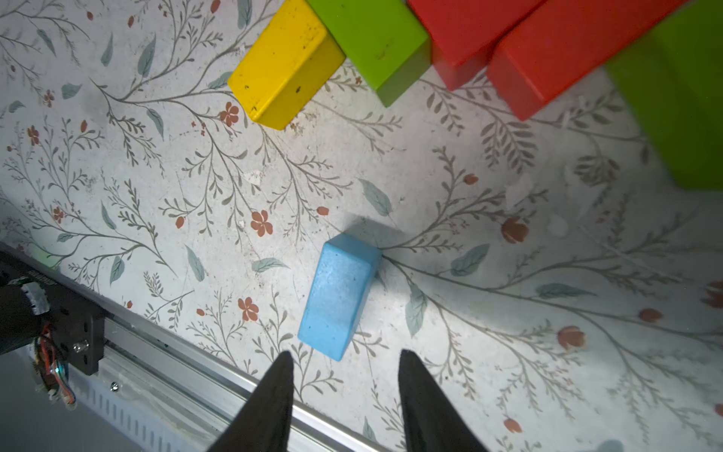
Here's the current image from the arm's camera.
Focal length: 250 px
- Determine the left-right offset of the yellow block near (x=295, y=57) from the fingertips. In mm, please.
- Left by 29 mm
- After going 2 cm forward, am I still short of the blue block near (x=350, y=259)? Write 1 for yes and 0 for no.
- 1
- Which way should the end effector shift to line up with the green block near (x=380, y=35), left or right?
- Right
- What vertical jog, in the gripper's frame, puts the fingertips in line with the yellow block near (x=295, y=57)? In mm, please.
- Up by 100 mm
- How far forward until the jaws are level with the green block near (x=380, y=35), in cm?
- About 7.3 cm
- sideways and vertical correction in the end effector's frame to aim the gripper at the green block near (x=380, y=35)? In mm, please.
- Right by 12 mm and up by 107 mm
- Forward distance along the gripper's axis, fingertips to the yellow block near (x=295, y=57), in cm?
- About 8.6 cm
